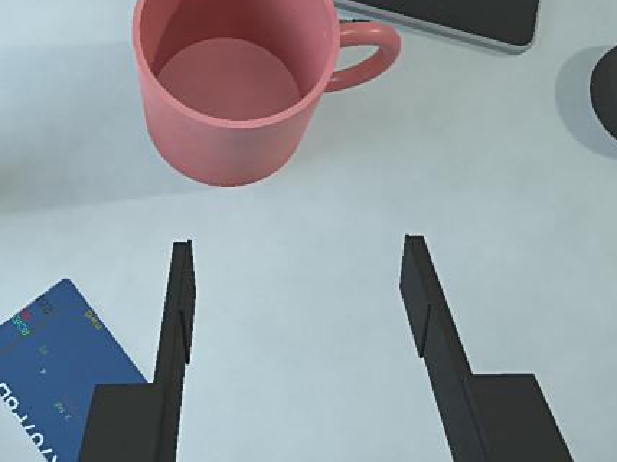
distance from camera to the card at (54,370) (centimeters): 31.3
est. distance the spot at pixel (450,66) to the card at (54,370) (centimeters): 25.4
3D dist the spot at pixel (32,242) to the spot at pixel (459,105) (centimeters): 22.9
